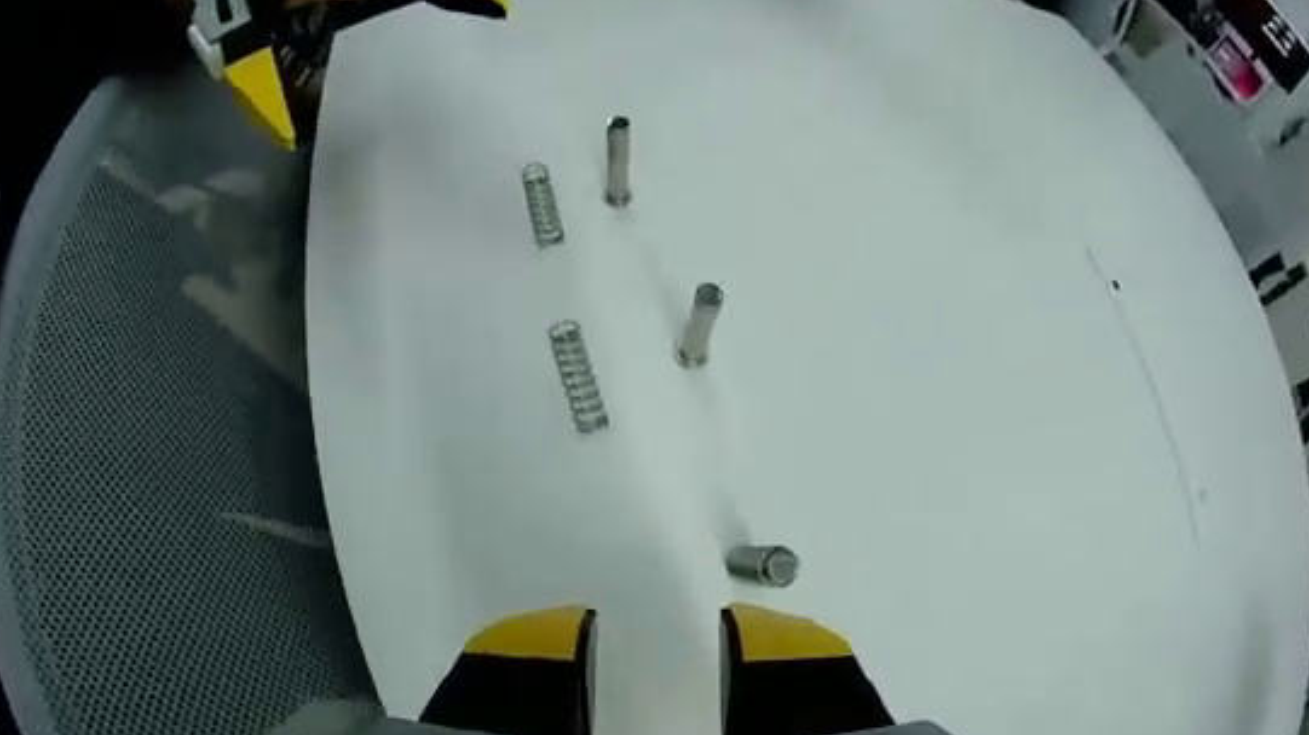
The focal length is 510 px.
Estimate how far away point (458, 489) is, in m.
0.225
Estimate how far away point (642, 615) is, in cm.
21.0
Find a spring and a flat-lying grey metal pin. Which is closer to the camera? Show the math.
Spring: pixel (574, 366), depth ≈ 24.7 cm
Flat-lying grey metal pin: pixel (756, 564), depth ≈ 20.0 cm
Compare the depths: 20.0 < 24.7
Answer: flat-lying grey metal pin
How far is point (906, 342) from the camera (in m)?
0.260
